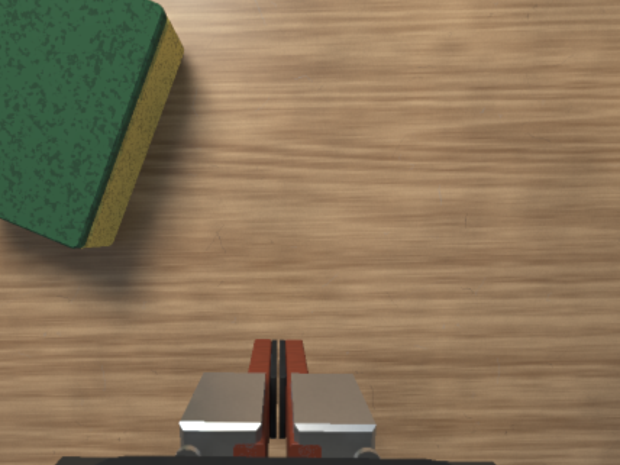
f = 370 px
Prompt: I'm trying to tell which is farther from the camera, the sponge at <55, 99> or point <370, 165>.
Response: Point <370, 165>

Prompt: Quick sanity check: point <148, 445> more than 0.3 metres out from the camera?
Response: No

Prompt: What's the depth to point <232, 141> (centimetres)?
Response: Approx. 19.9 centimetres

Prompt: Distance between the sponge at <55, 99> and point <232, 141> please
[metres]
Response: Approx. 0.081 metres

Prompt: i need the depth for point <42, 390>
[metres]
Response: Approx. 0.190 metres

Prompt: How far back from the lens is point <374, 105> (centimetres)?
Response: Approx. 20.6 centimetres

